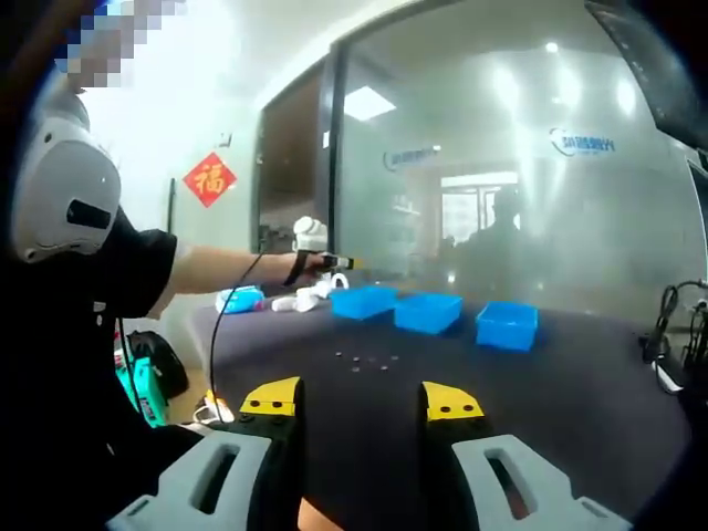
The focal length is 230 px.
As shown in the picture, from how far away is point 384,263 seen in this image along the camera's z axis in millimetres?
933

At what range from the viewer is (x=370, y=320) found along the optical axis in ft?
1.832

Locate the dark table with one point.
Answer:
(575, 387)

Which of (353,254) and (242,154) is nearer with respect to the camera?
(353,254)

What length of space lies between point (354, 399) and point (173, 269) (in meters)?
0.325

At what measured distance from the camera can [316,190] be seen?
42.50 inches

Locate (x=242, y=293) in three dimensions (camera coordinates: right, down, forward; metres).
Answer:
(-0.351, 0.060, 0.601)

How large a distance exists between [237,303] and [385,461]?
1.914 feet

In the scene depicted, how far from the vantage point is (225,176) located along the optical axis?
1.470m

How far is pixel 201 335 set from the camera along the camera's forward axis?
1.305 feet

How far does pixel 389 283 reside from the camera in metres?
0.928

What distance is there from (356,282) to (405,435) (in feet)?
2.861

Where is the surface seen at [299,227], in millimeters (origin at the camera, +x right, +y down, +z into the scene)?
(-144, -97, 482)

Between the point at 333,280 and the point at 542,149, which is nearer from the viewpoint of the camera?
the point at 542,149

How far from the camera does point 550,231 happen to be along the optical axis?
525 millimetres

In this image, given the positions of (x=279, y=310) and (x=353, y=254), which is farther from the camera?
(x=353, y=254)

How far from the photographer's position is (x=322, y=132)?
1031 millimetres

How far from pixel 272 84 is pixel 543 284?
90.42 inches
